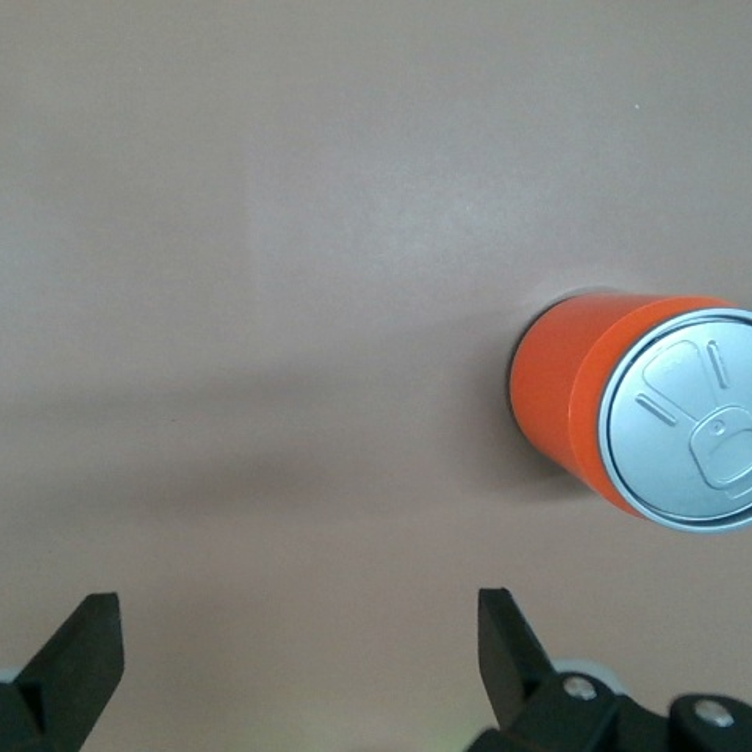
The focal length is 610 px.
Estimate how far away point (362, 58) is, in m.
0.58
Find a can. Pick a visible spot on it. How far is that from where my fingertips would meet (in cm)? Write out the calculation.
Where the fingertips would meet: pixel (300, 599), depth ≈ 16.4 cm
Can: pixel (679, 403), depth ≈ 43.4 cm
Ahead = object depth − fingertip depth = 43.4 − 16.4 = 27.0 cm
Right of the fingertips ≈ 25.4 cm
Down from the fingertips ≈ -4.2 cm
Total distance = √(ahead² + right² + down²) = √(27.0² + 25.4² + (-4.2)²) = 37.3 cm
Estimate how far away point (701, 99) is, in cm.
59.1
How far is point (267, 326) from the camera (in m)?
0.62
